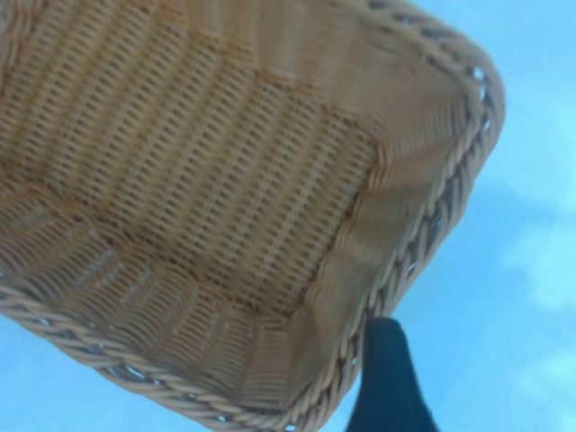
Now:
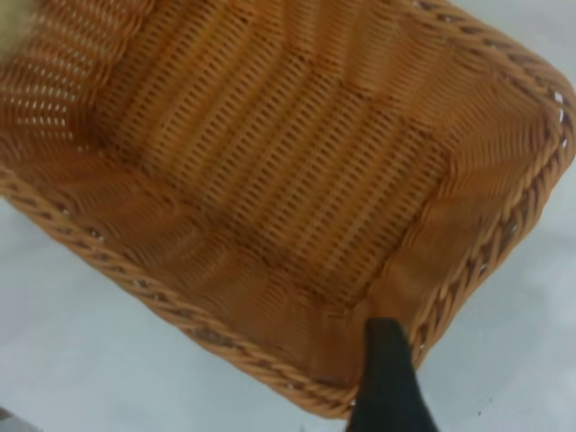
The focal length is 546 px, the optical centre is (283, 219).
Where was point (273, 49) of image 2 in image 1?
[179, 40]
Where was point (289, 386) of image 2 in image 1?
[219, 418]
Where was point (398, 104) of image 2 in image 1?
[318, 92]
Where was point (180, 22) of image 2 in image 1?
[74, 18]
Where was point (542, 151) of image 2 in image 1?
[464, 135]
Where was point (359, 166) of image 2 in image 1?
[284, 163]
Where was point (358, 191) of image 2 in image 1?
[286, 189]
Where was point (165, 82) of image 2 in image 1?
[63, 87]
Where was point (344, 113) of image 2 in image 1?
[263, 106]
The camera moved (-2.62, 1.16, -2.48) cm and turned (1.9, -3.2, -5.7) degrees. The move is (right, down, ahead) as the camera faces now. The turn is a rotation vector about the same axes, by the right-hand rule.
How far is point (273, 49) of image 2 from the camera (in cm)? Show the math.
Same point in image 1: (179, 40)
Lens distortion: small
With the camera's turn undone = (179, 40) rotated by (-1.9, 3.2, 5.7) degrees = (228, 53)
Parallax in x = 228 − 273 = -45 px
Pixels from centre = 228 − 283 = -55 px
Depth = (focal length × move right − pixels from centre × move ahead) / parallax = (546 × (-2.62) − (-55) × (-2.48)) / (-45) = (-1430.52 − 136.4) / (-45) = -1566.92 / (-45) = 34.8 cm
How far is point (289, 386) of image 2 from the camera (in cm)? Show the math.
Same point in image 1: (219, 418)
Lens distortion: small
With the camera's turn undone = (219, 418) rotated by (-1.9, 3.2, 5.7) degrees = (229, 432)
Parallax in x = 229 − 289 = -60 px
Pixels from centre = 229 − 283 = -54 px
Depth = (focal length × move right − pixels from centre × move ahead) / parallax = (546 × (-2.62) − (-54) × (-2.48)) / (-60) = (-1430.52 − 133.92) / (-60) = -1564.44 / (-60) = 26.1 cm
